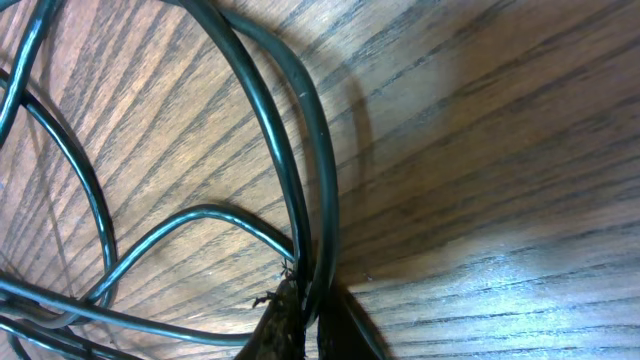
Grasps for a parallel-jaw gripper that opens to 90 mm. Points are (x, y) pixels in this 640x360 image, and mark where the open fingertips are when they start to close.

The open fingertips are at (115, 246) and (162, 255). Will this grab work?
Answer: No

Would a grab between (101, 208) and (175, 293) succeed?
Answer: Yes

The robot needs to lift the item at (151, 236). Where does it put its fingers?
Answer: [[116, 223], [159, 277]]

